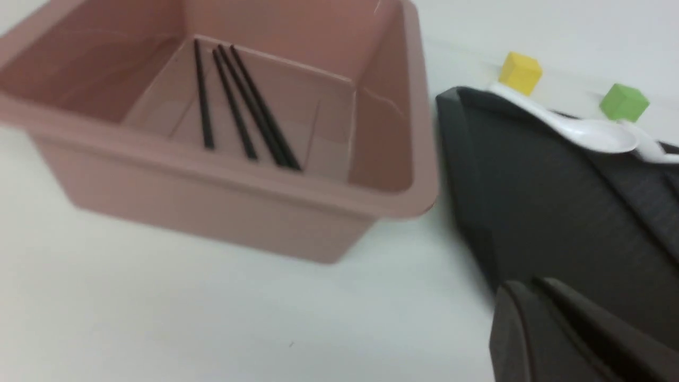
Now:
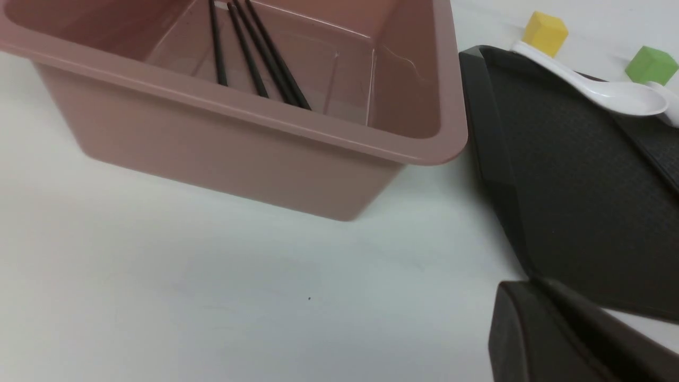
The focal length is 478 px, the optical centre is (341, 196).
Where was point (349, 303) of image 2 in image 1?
[329, 349]
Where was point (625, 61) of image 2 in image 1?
[599, 96]
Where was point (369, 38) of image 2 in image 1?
[350, 81]
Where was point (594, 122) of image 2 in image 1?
[568, 159]
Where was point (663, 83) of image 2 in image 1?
[634, 120]
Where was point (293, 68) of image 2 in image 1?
[277, 112]
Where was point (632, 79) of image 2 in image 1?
[606, 115]
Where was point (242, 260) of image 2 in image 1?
[225, 308]
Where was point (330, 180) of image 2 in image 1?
[310, 230]
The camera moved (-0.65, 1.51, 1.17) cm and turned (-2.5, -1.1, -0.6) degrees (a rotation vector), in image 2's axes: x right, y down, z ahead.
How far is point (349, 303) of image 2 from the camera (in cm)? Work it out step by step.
Same point in image 1: (329, 349)
Lens distortion: small
Corrected for the turn = (329, 349) rotated by (2.5, 1.1, 0.6) degrees = (337, 326)
Shift in y = 326 − 303 = 23 px
Pixels from centre = 326 − 196 = 130 px
Depth = (focal length × move down − pixels from centre × move ahead) / shift = (478 × 1.51 − 130 × 1.17) / 23 = (721.78 − 152.1) / 23 = 569.68 / 23 = 24.8 cm
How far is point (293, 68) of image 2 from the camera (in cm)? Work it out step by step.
Same point in image 1: (277, 112)
Lens distortion: small
Corrected for the turn = (277, 112) rotated by (2.5, 1.1, 0.6) degrees = (287, 90)
Shift in y = 90 − 68 = 22 px
Pixels from centre = 90 − 196 = -106 px
Depth = (focal length × move down − pixels from centre × move ahead) / shift = (478 × 1.51 − (-106) × 1.17) / 22 = (721.78 − (-124.02)) / 22 = 845.8 / 22 = 38.4 cm
